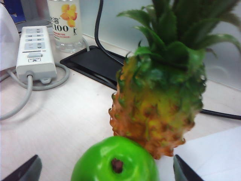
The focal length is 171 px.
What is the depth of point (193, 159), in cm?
21.3
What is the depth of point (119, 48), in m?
0.440
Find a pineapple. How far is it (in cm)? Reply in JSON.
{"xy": [158, 109], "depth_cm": 14.7}
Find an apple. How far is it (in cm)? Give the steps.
Position in the image: (117, 163)
Endpoints: (80, 158), (153, 158)
Span in pixels = 153 - 80 = 73 px
Real span ~ 6.1 cm
Depth = focal length * real span / span in pixels = 171 * 6.1 / 73 = 14.3 cm
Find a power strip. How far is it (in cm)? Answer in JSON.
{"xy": [33, 51], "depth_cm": 30.0}
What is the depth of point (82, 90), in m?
0.299
